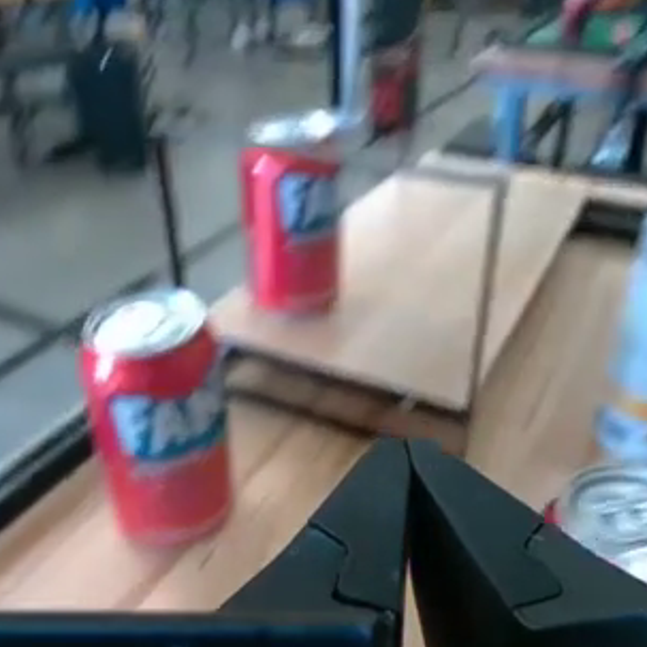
In the image, the Coke can at (641, 513) is, relative to the red can at (152, 374), on the right.
Toward the Coke can at (641, 513), the red can at (152, 374) must move in the image in this vertical direction: down.
